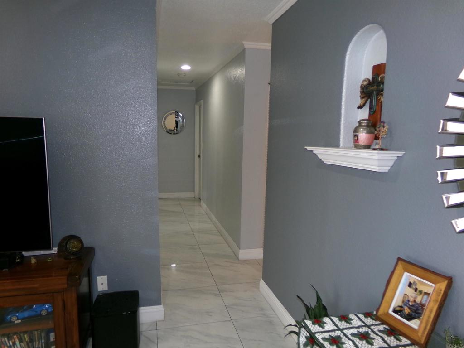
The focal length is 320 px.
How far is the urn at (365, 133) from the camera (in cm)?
162.5
